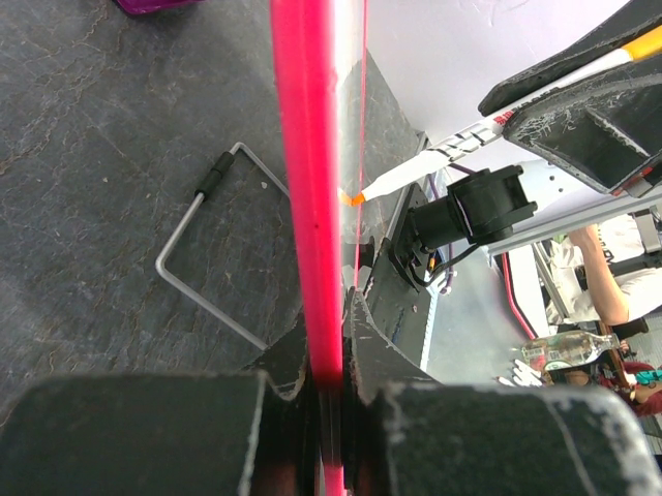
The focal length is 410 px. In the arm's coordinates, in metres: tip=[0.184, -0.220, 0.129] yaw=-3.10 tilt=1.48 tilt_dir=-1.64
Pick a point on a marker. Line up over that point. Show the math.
Marker: pixel (481, 133)
Where the gripper would land: (156, 367)
Error right in the image ≈ 0.024 m
Error up in the image ≈ 0.064 m
Image right, in the arm's axes = (cos(yaw), sin(yaw)) = (cos(-3.10), sin(-3.10)) = (-0.999, -0.042)
Image up, in the arm's axes = (-sin(yaw), cos(yaw)) = (0.042, -0.999)
Move = error right × image right + error up × image up = 0.024 × (-0.999, -0.042) + 0.064 × (0.042, -0.999) = (-0.021, -0.065) m
Goal = tip + move = (0.184, -0.220) + (-0.021, -0.065) = (0.163, -0.285) m
Distance to move = √((-0.021)² + (-0.065)²) = 0.068 m
Lined up before moving (within 0.02 m)? 0.068 ≥ 0.02, so no
